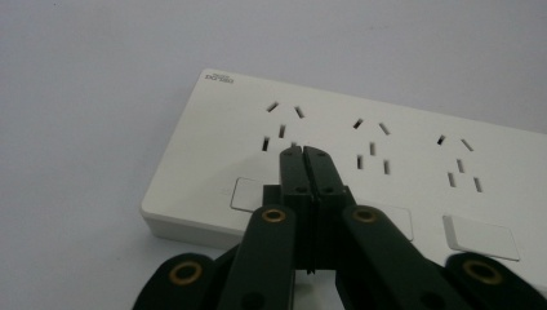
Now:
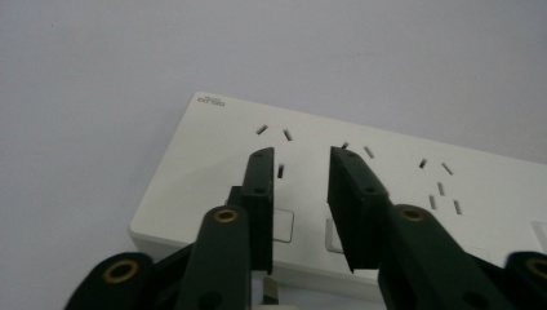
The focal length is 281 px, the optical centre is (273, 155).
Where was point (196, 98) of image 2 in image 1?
[204, 76]
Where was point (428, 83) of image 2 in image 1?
[446, 56]
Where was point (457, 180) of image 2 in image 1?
[477, 156]
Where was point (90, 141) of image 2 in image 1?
[99, 122]
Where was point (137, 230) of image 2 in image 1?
[149, 210]
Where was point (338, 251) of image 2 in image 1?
hidden
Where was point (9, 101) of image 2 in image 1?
[16, 83]
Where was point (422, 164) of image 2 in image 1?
[440, 141]
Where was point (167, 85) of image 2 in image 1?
[173, 64]
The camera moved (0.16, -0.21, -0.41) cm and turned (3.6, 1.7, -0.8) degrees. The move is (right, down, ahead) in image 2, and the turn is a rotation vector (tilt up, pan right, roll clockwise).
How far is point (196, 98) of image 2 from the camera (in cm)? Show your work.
Match in image 1: (204, 76)
Lens distortion: small
With the camera's turn undone = (204, 76) rotated by (-3.6, -1.7, 0.8) degrees = (197, 93)
Shift in y = 93 - 98 = -5 px, too small to triangulate
Depth by eye ≈ 15.3 cm
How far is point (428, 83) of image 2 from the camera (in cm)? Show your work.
Match in image 1: (446, 56)
Lens distortion: small
With the camera's turn undone = (446, 56) rotated by (-3.6, -1.7, 0.8) degrees = (433, 79)
Shift in x = 433 - 428 = 5 px, too small to triangulate
Depth by eye ≈ 24.0 cm
